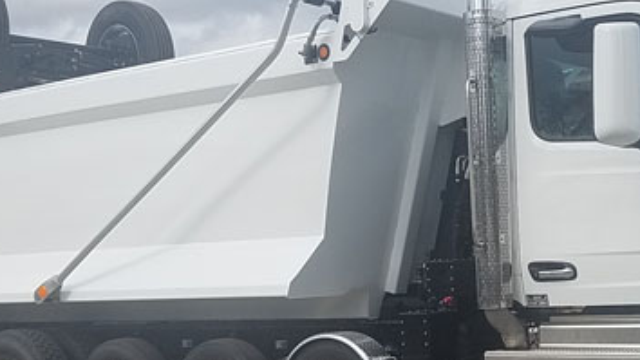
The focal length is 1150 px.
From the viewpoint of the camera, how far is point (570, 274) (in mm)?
5721

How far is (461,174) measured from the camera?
6876mm

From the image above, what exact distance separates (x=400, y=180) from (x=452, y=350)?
1089 millimetres

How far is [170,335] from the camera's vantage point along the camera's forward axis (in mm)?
7947

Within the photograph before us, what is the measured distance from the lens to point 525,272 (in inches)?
233

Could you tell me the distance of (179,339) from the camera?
7.91 metres

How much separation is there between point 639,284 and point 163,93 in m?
3.60

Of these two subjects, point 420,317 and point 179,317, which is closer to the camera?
point 420,317

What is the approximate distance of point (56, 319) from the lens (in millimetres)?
8657

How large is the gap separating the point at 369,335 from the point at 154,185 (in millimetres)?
1833

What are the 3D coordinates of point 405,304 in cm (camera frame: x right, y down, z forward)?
(52, 75, 691)

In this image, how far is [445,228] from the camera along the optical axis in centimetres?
686

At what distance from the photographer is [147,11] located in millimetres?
9858

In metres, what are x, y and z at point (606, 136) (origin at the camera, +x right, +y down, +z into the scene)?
(1.28, -0.20, 5.07)

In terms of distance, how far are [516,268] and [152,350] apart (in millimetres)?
2957

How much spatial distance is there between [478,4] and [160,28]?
14.3 feet

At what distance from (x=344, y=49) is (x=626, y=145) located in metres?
2.03

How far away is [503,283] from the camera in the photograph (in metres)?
5.94

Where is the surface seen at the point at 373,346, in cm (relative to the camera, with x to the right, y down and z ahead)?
(31, 96, 662)
